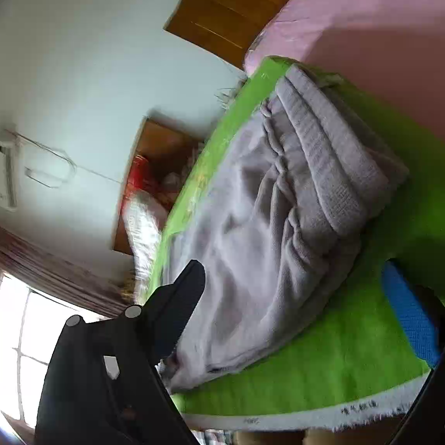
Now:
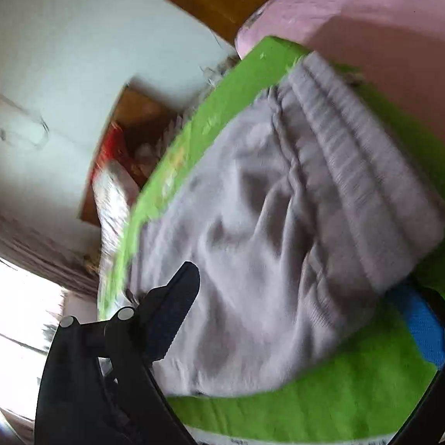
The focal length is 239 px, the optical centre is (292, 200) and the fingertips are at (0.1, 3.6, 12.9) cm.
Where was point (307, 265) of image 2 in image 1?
[287, 223]
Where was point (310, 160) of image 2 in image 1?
[291, 148]
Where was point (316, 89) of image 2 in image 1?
[294, 94]
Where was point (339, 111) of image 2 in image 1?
[310, 107]
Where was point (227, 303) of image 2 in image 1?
[237, 281]
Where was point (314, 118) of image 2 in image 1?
[293, 116]
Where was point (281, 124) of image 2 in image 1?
[270, 126]
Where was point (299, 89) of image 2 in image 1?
[282, 97]
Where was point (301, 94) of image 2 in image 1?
[283, 101]
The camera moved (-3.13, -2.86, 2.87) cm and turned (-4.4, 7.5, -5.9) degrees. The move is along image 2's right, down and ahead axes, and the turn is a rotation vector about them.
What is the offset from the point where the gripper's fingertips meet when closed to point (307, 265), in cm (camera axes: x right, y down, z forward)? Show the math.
Same point in image 1: (287, 223)
Lens distortion: small
Without the rotation = (287, 223) rotated by (4.4, -7.5, 5.9) degrees = (254, 202)
Shift in y = 202 - 265 = -63 px
Pixels from centre = 202 - 200 = 2 px
Depth = (focal length · move down - pixels from centre · move ahead) / shift = (239 · (-2.86) - 2 · 2.87) / (-63) = (-683.54 - 5.74) / (-63) = -689.28 / (-63) = 10.9 cm
Right of the camera = (x - centre x) · depth / focal length = (307 - 292) · 10.9 / 239 = 0.7 cm
Down from the camera = (y - centre y) · depth / focal length = (265 - 200) · 10.9 / 239 = 3.0 cm
From the fingertips = (right, down, depth) - fingertips = (0.7, 3.0, 10.9) - (0.1, 3.6, 12.9) = (0.6, -0.6, -2.0) cm
Between the fingers? maybe
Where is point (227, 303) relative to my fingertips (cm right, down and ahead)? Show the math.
Same point in image 1: (237, 281)
Lens distortion: too large to triangulate
Estimated depth ≈ 15.9 cm
Right of the camera ≈ -4.8 cm
Down from the camera ≈ 7.5 cm
From the fingertips = (right, down, depth) - fingertips = (-4.8, 7.5, 15.9) - (0.1, 3.6, 12.9) = (-4.9, 3.9, 3.0) cm
Between the fingers? no
